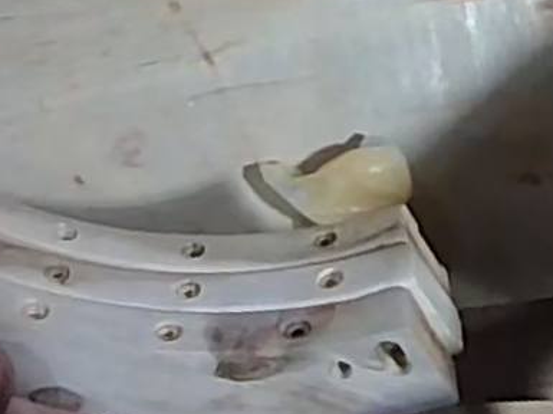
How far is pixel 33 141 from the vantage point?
19.06 inches

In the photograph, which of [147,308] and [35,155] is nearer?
[147,308]

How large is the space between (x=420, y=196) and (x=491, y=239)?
4.2 centimetres

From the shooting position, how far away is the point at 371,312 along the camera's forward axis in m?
0.325

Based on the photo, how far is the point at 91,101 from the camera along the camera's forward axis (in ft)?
1.594

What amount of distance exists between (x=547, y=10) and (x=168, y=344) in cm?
27.6

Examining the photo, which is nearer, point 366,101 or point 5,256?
point 5,256

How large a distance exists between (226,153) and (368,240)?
0.156 m

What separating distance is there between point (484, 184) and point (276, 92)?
115mm

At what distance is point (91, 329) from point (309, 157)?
18.5 centimetres

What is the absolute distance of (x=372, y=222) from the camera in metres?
0.355

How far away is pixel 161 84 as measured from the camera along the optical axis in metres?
0.487

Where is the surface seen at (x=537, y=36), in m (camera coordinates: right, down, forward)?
(0.132, -0.087, 0.484)

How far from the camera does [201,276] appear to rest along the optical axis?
1.175 ft

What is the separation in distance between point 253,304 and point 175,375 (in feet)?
0.125

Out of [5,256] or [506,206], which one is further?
[506,206]

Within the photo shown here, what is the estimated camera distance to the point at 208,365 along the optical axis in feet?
1.095

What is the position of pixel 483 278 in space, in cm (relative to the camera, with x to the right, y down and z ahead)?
(10.3, 3.5, 48.7)

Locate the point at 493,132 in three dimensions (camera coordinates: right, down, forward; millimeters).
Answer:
(109, -38, 485)

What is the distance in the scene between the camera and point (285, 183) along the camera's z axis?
1.528 ft

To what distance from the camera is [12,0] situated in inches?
18.94
